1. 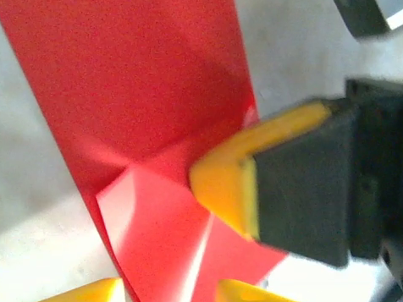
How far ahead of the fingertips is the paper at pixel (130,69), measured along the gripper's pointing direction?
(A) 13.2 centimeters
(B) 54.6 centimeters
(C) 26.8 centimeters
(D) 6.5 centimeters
(D)
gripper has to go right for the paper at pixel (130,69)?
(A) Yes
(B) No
(B)
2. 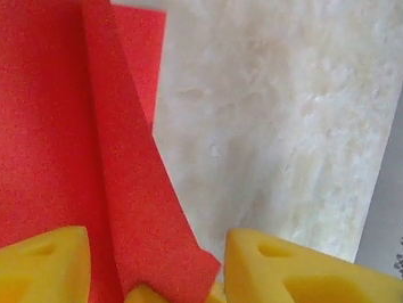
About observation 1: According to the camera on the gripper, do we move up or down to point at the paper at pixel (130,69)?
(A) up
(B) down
(A)
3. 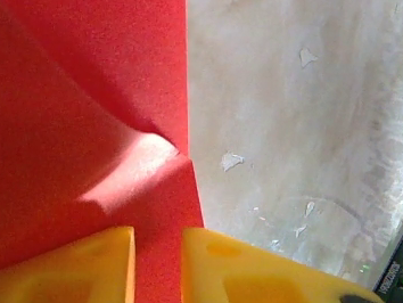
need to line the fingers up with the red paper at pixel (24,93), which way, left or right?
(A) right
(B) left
(B)
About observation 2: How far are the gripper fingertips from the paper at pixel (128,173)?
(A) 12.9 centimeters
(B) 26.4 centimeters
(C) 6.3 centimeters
(C)
